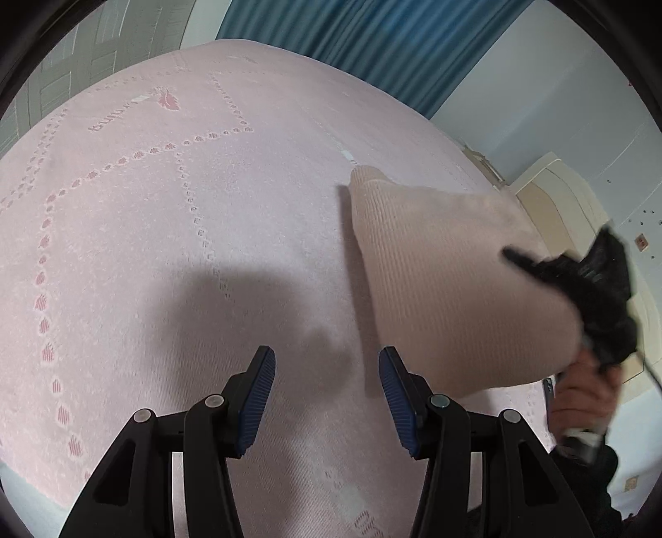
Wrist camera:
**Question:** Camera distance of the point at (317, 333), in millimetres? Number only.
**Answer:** 237

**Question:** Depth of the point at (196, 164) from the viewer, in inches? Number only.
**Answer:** 10.7

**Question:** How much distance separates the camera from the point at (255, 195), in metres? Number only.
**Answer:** 0.288

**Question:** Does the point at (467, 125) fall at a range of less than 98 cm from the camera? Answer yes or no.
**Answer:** no

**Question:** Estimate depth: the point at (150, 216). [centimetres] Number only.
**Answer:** 21.1

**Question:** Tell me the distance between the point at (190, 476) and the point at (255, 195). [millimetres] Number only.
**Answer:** 297

